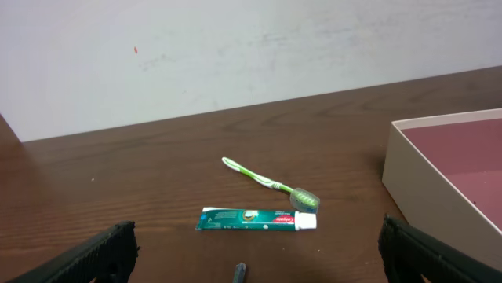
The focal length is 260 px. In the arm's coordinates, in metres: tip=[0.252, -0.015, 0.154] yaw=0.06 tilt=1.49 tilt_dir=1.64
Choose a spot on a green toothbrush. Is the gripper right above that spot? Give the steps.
Green toothbrush: at (270, 183)
Where the gripper would land: below the picture
Gap right in the picture ≈ 0.008 m
Gap up in the picture ≈ 0.213 m
Picture right, in the arm's axes = (cos(yaw), sin(yaw)) = (cos(0.06), sin(0.06)) = (0.998, 0.060)
Picture up, in the arm's axes = (-sin(yaw), cos(yaw)) = (-0.060, 0.998)
Move = gap right × picture right + gap up × picture up = 0.008 × (0.998, 0.060) + 0.213 × (-0.060, 0.998) = (-0.005, 0.213) m
Goal = tip + move = (0.252, -0.015) + (-0.005, 0.213) = (0.247, 0.198) m
Length of the move = √((-0.005)² + 0.213²) = 0.213 m
Lined up (within 0.02 m)? 0.213 ≥ 0.02, so no
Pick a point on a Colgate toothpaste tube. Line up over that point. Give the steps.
Colgate toothpaste tube: at (256, 218)
Where the gripper would land: below the picture
Gap right in the picture ≈ -0.011 m
Gap up in the picture ≈ 0.146 m
Picture right, in the arm's axes = (cos(yaw), sin(yaw)) = (cos(0.06), sin(0.06)) = (0.998, 0.060)
Picture up, in the arm's axes = (-sin(yaw), cos(yaw)) = (-0.060, 0.998)
Move = gap right × picture right + gap up × picture up = -0.011 × (0.998, 0.060) + 0.146 × (-0.060, 0.998) = (-0.020, 0.145) m
Goal = tip + move = (0.252, -0.015) + (-0.020, 0.145) = (0.232, 0.130) m
Length of the move = √((-0.020)² + 0.145²) = 0.146 m
Lined up already (within 0.02 m)? 0.146 ≥ 0.02, so no
